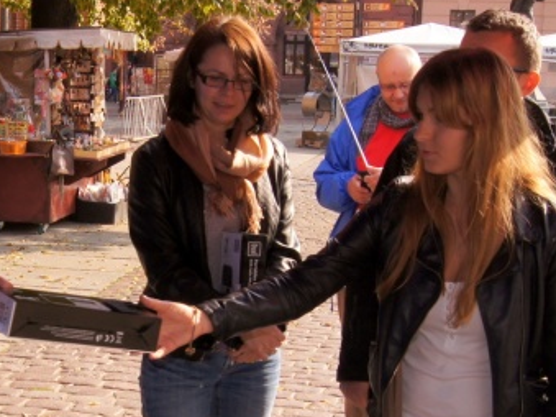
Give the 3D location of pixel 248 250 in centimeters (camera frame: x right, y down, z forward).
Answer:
(-9, 12, 334)

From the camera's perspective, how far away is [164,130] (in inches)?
135

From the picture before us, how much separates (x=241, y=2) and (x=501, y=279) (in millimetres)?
12253

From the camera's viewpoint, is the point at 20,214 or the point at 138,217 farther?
the point at 20,214

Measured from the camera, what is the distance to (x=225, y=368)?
11.1 ft

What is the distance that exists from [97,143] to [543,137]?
34.8ft

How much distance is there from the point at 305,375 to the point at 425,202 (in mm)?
5029

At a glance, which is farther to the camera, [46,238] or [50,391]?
[46,238]

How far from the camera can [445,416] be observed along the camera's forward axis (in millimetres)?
2820

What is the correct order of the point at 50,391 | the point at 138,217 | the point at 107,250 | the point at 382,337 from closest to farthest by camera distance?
the point at 382,337, the point at 138,217, the point at 50,391, the point at 107,250

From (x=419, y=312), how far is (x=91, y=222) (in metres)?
11.1

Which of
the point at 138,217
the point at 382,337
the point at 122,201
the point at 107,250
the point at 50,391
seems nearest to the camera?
the point at 382,337

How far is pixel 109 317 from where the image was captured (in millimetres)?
2698

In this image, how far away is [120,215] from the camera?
14.0 m

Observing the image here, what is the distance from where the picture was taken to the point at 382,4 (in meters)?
54.6

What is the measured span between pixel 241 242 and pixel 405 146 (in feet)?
2.16

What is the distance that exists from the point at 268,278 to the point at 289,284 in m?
0.11

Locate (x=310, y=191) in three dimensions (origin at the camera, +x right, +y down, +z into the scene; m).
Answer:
(0.51, -0.27, 18.91)

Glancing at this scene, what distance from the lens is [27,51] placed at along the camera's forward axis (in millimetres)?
12741

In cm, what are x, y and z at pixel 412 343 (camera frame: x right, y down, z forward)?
(32, 33, 286)

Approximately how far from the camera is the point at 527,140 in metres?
2.89

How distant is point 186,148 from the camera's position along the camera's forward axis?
133 inches
